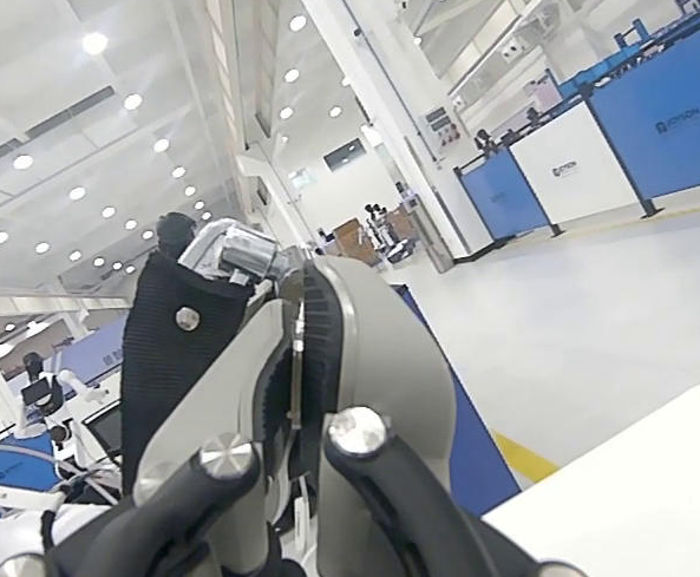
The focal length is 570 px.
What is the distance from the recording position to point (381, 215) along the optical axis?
18.939 feet

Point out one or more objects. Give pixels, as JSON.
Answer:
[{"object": "lock", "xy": [239, 248]}]

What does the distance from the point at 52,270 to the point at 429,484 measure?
683.6 cm

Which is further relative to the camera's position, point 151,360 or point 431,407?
point 151,360

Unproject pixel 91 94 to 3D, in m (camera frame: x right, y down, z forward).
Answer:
(-2.544, -1.955, 5.273)

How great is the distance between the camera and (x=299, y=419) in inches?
4.76

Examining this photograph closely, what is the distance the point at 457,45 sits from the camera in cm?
678.6

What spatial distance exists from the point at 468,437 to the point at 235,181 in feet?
17.667

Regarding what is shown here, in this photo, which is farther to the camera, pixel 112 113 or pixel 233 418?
pixel 112 113

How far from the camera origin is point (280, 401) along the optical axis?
0.372ft

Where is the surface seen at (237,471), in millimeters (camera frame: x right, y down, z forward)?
(-16, 26, 81)

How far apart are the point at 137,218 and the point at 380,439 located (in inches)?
266.50

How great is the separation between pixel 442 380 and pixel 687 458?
2.214 ft

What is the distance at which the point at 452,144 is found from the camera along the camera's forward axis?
4597 millimetres

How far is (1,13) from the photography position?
3.760 meters

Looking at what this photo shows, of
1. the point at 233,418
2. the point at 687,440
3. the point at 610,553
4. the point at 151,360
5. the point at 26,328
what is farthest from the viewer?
the point at 26,328

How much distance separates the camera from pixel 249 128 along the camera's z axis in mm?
6013

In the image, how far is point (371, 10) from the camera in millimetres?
4154
